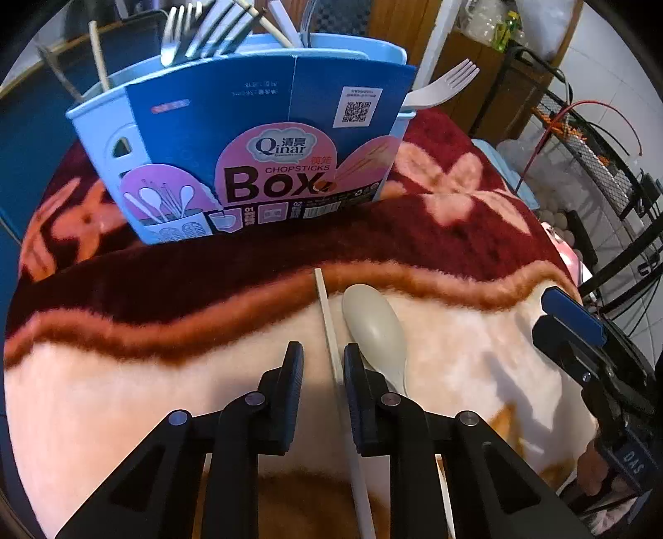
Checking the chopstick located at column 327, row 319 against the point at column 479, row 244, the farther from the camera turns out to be the point at column 479, row 244.
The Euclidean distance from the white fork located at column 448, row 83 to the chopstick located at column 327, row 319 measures 15.8 cm.
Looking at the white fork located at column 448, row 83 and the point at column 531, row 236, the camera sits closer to the white fork located at column 448, row 83.
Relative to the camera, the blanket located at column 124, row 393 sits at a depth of 9.6 cm.
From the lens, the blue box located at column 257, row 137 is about 9.5 cm away.
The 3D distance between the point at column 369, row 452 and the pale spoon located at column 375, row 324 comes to 6.7 cm.
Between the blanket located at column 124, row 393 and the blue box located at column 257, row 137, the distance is 14.5 cm.
